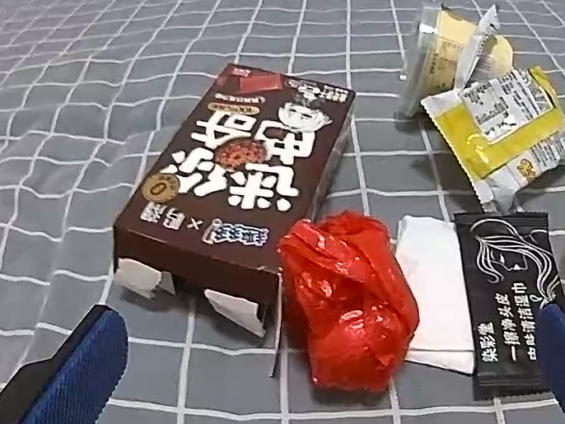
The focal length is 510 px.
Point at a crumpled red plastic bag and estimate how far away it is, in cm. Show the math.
Location: (350, 300)
Endpoints: (288, 328), (406, 281)
Size in the image = √((406 − 288)² + (328 − 281)²) = 127 px
True size ≈ 5.4 cm
Distance from the camera = focal length × true size ÷ size in the image = 510 × 5.4 ÷ 127 = 21.7 cm
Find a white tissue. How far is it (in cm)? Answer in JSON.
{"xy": [436, 284], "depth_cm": 26.0}
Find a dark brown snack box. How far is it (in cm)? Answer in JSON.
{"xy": [243, 185], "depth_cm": 25.9}
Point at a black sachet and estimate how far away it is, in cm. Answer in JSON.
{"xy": [506, 300], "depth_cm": 24.7}
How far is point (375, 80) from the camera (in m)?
0.42
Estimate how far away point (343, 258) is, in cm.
20.1
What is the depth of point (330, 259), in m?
0.20
